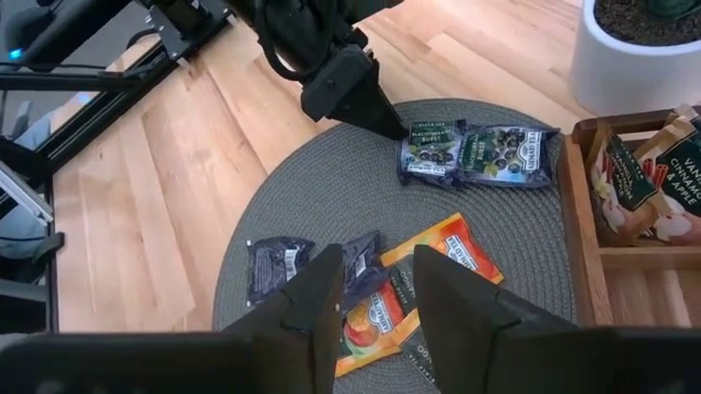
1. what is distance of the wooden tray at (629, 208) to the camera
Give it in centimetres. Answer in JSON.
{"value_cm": 20.4}
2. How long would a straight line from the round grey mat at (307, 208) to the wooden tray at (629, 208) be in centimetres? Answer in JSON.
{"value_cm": 26.0}
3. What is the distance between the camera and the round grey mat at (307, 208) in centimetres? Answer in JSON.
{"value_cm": 36.4}
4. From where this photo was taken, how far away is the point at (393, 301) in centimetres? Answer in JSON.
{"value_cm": 28.1}
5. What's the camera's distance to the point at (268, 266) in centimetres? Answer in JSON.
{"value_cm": 34.5}
